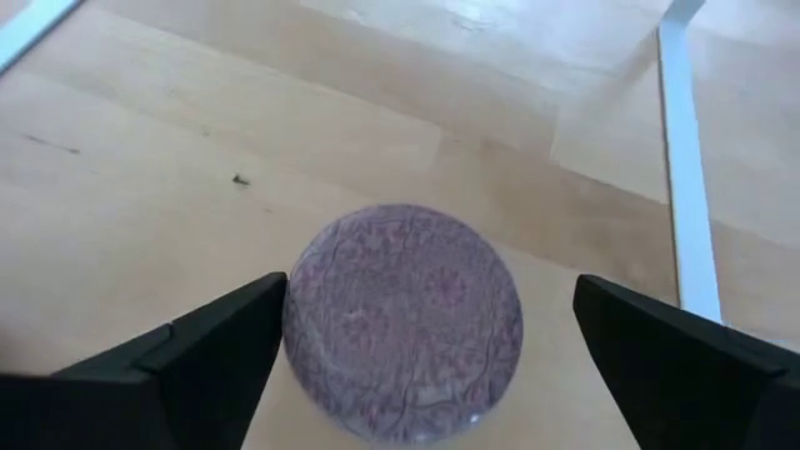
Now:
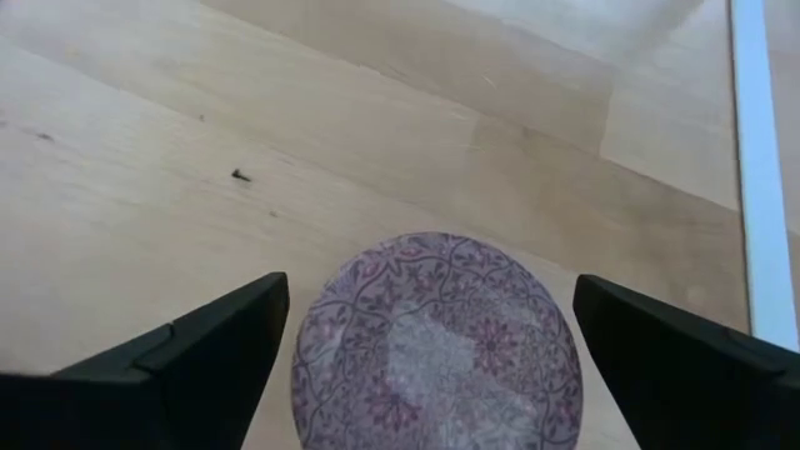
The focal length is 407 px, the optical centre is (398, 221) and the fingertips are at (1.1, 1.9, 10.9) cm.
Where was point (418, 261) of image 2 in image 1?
[385, 223]
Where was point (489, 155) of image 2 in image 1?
[454, 161]
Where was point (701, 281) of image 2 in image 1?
[640, 261]
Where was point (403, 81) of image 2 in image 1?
[378, 105]
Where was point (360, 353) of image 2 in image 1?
[337, 291]
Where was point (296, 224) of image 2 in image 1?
[288, 218]
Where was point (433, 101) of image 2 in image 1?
[405, 120]
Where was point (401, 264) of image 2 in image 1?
[372, 225]
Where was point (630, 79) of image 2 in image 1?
[575, 102]
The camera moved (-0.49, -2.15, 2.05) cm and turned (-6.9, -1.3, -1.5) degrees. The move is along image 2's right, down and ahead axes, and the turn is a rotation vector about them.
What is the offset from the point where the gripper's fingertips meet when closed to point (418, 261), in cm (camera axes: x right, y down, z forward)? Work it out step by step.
In image 1: (385, 223)
Lens distortion: small
Without the rotation = (385, 223) rotated by (6.9, 1.3, 1.5) degrees = (395, 174)
Shift in y = 174 - 261 = -87 px
Pixels from centre = 174 - 221 = -47 px
Depth = (focal length * move down - pixels from centre * move ahead) / shift = (407 * (-2.15) - (-47) * 2.05) / (-87) = (-875.05 - (-96.35)) / (-87) = -778.7 / (-87) = 9.0 cm
Right of the camera = (x - centre x) * depth / focal length = (418 - 398) * 9.0 / 407 = 0.4 cm
Down from the camera = (y - centre y) * depth / focal length = (261 - 221) * 9.0 / 407 = 0.9 cm
From the fingertips = (right, down, depth) - fingertips = (0.4, 0.9, 9.0) - (1.1, 1.9, 10.9) = (-0.7, -1.0, -1.9) cm
If I closed now, would that point be between the fingertips? maybe
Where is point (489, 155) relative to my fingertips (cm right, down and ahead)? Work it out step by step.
In image 1: (454, 161)
Lens distortion: small
Without the rotation = (454, 161) rotated by (6.9, 1.3, 1.5) degrees = (467, 111)
Shift in y = 111 - 155 = -44 px
Pixels from centre = 111 - 221 = -110 px
Depth = (focal length * move down - pixels from centre * move ahead) / shift = (407 * (-2.15) - (-110) * 2.05) / (-44) = (-875.05 - (-225.5)) / (-44) = -649.55 / (-44) = 14.8 cm
Right of the camera = (x - centre x) * depth / focal length = (489 - 398) * 14.8 / 407 = 3.3 cm
Down from the camera = (y - centre y) * depth / focal length = (155 - 221) * 14.8 / 407 = -2.4 cm
From the fingertips = (right, down, depth) - fingertips = (3.3, -2.4, 14.8) - (1.1, 1.9, 10.9) = (2.2, -4.3, 3.9) cm
If I closed now, would that point be between the fingertips? no
